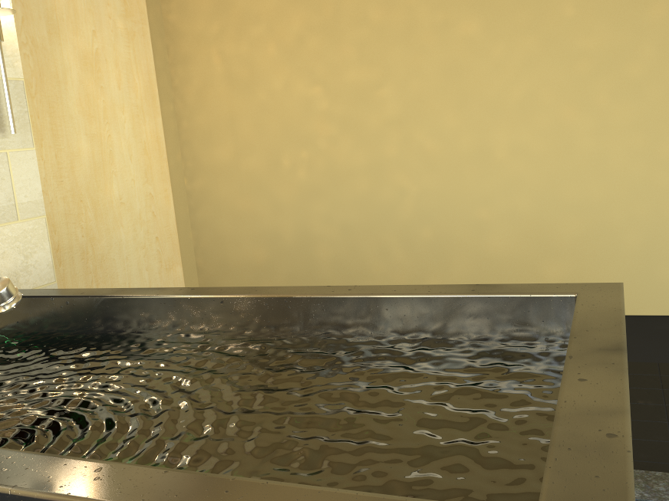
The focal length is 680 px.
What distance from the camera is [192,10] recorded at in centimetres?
438

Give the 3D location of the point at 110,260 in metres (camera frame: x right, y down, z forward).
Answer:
(-1.30, 0.06, 3.94)

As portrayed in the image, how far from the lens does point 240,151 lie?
445 centimetres

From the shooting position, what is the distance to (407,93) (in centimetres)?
397

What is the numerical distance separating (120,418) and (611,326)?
0.96 metres

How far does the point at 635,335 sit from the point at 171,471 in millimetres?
3085

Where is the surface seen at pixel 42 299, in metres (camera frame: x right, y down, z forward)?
(-0.92, 0.16, 2.12)

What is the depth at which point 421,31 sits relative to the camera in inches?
152

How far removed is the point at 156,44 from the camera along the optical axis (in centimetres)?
441

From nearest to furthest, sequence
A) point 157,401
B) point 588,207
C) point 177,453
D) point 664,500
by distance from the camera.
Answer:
point 177,453
point 157,401
point 664,500
point 588,207

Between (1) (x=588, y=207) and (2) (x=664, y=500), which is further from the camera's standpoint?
(1) (x=588, y=207)

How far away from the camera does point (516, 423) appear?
3.85 feet

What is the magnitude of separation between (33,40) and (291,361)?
2.69 m

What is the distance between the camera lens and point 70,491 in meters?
0.85

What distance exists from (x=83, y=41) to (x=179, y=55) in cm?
82

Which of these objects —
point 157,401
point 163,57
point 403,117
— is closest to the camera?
point 157,401

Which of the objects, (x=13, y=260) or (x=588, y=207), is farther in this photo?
(x=588, y=207)

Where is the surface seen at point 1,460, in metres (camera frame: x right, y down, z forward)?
(-0.47, 0.30, 0.96)

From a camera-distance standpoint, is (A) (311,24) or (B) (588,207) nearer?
(B) (588,207)

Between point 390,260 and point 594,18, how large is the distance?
176 cm

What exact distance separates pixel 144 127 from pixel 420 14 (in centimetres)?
183

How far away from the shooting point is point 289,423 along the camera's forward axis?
127cm

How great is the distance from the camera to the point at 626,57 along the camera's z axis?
3.51 metres
